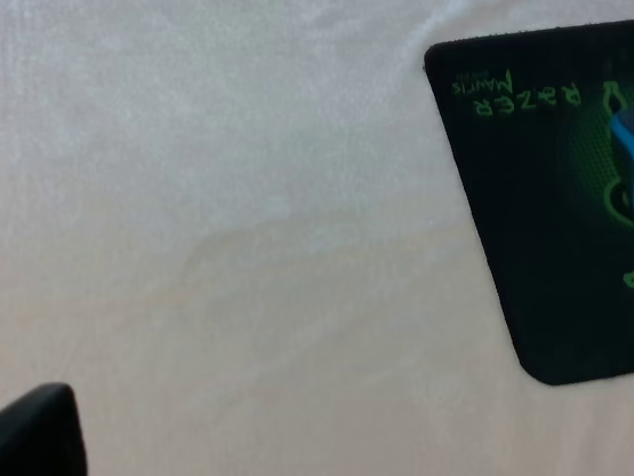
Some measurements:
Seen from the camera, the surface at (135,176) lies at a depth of 42.2 cm.
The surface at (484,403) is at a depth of 34.9 cm.
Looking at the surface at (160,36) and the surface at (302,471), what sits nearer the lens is the surface at (302,471).
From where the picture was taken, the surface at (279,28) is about 48.8 cm away.
